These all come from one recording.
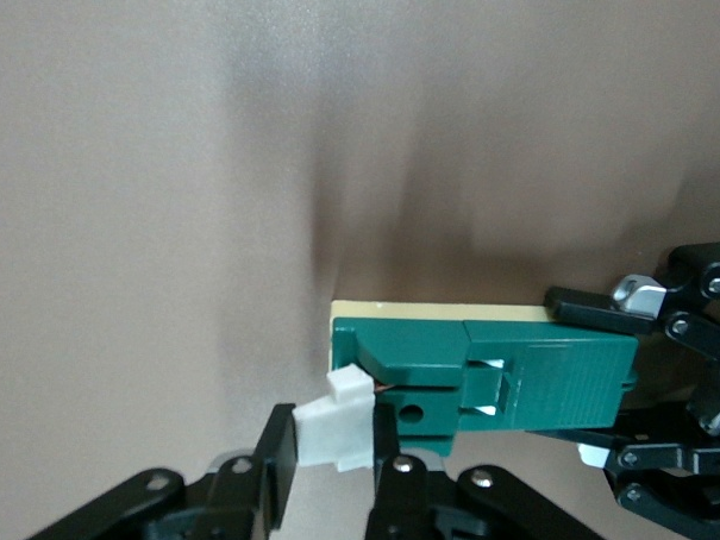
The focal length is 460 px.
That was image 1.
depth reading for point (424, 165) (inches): 7.0
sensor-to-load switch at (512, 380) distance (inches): 6.9
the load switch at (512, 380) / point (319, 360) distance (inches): 3.2
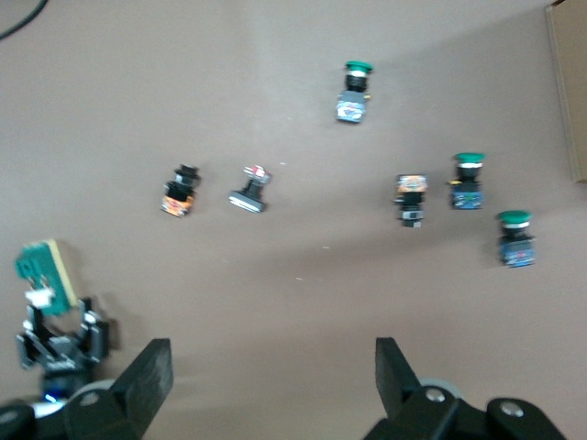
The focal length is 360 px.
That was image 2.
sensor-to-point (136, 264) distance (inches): 23.1
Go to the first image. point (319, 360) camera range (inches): 8.1
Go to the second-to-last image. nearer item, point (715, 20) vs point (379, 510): point (379, 510)
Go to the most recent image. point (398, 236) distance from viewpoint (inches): 21.4
